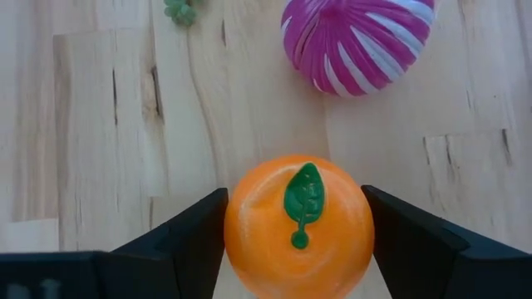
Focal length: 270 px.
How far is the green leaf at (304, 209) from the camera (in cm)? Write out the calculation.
Physical size ≈ 2.4 cm
Edges: (304, 164), (304, 248)
Size in the image = 248 - 164 = 84 px
Distance = focal length · physical size / size in the image = 270 · 2.4 / 84 = 7.7 cm
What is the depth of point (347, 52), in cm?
9.1
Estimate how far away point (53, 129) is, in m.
0.132
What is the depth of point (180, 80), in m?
0.132
